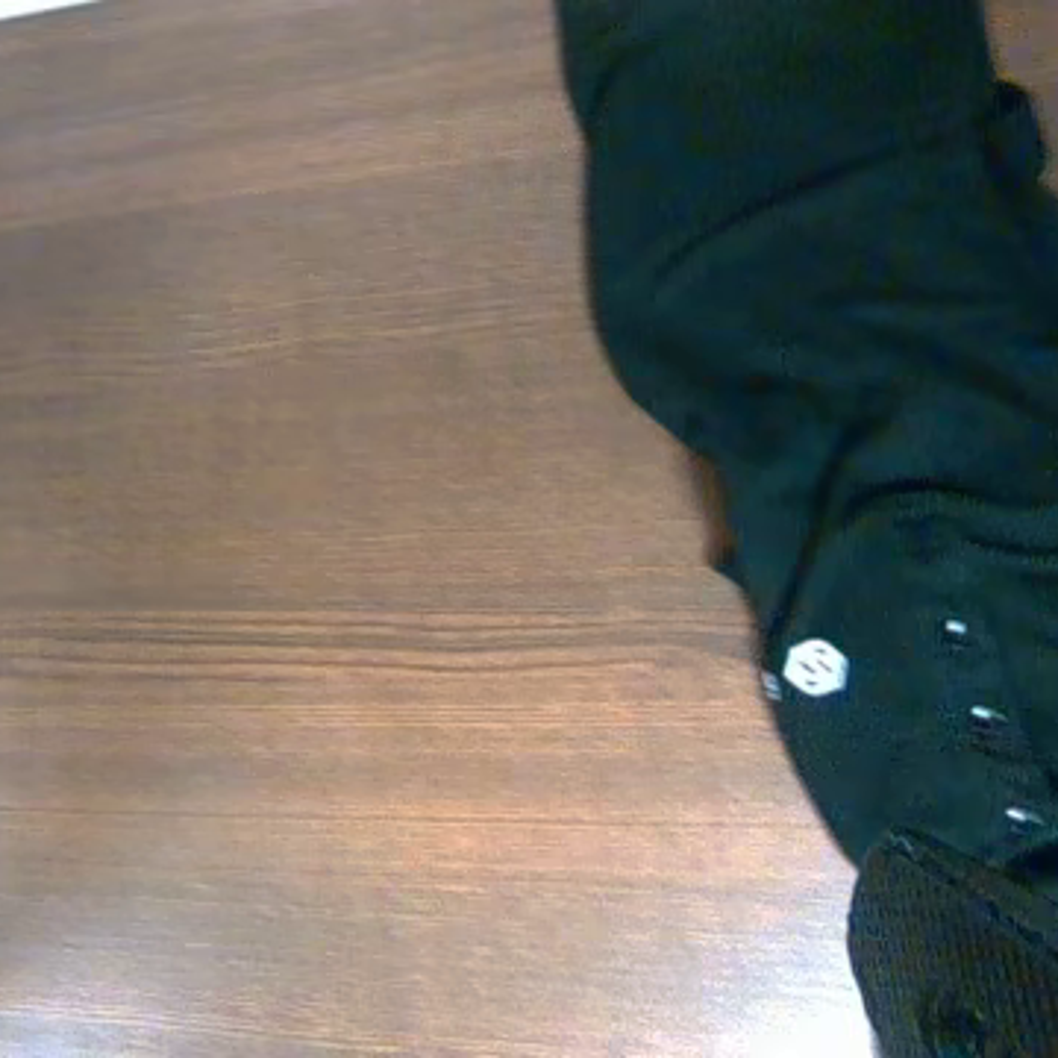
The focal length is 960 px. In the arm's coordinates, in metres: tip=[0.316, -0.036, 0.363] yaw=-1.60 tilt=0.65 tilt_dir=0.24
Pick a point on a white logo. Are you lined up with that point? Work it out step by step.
White logo: pixel (815, 662)
Spot straight below the gripper: (569, 753)
Gap right in the picture: about 0.111 m
Gap up in the picture: about 0.041 m
Picture right, in the arm's axes = (cos(yaw), sin(yaw)) = (cos(-1.60), sin(-1.60)) = (-0.029, -1.000)
Picture up, in the arm's axes = (-sin(yaw), cos(yaw)) = (1.000, -0.029)
Move = gap right * picture right + gap up * picture up = 0.111 * (-0.029, -1.000) + 0.041 * (1.000, -0.029) = (0.038, -0.112) m
New position = tip + move = (0.316, -0.036) + (0.038, -0.112) = (0.354, -0.148) m
Distance to move = sqrt(0.038^2 + (-0.112)^2) = 0.118 m
Lined up (within 0.02 m)? 0.118 >= 0.02, so no
